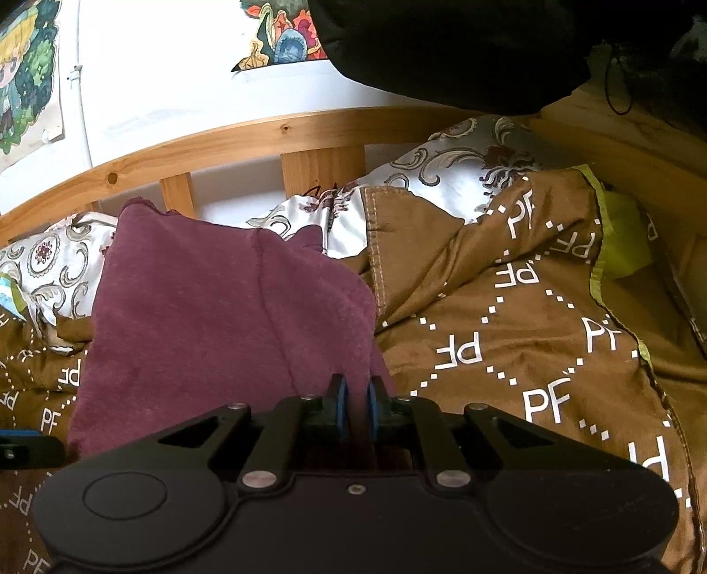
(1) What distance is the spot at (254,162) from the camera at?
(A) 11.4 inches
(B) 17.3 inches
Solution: B
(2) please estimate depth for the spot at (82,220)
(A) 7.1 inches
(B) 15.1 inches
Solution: B
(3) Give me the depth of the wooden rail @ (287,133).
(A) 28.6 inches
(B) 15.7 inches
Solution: B
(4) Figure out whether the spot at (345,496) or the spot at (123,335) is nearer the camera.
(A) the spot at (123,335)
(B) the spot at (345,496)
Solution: B
